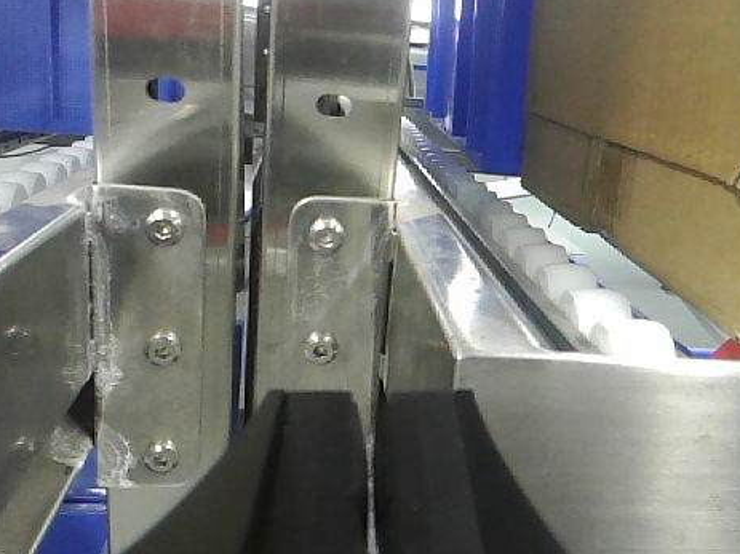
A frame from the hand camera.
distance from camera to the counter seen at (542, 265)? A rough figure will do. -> 349mm
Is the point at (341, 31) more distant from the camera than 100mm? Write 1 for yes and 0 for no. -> 1
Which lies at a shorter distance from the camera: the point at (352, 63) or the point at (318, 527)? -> the point at (318, 527)
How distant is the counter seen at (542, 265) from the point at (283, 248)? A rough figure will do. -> 123mm
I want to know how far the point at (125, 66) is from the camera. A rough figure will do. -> 259mm
